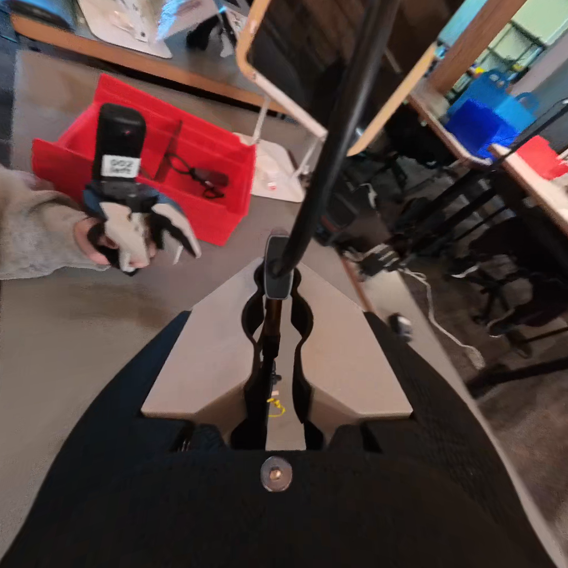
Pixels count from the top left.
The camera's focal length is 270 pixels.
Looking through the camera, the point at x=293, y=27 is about 0.515 m away.
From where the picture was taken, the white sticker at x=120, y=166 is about 0.325 m away.
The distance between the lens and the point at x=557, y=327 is 2.755 m.
